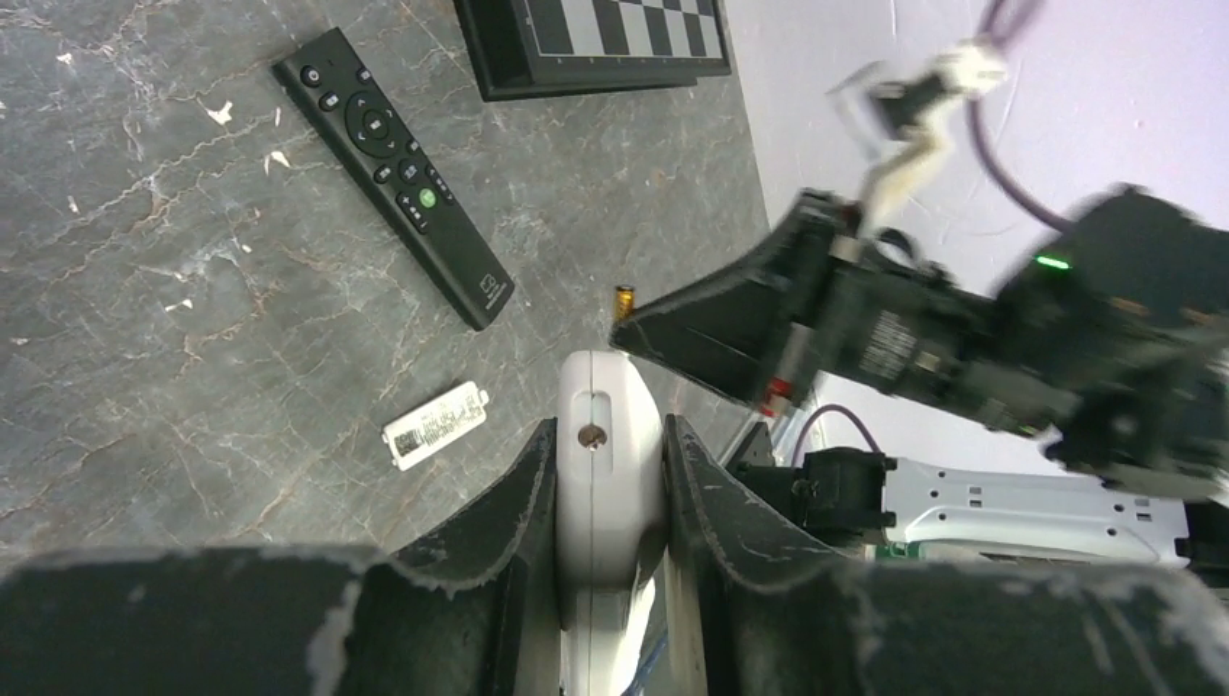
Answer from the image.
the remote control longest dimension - 0.148 meters
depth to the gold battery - 0.325 meters
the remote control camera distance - 0.264 meters
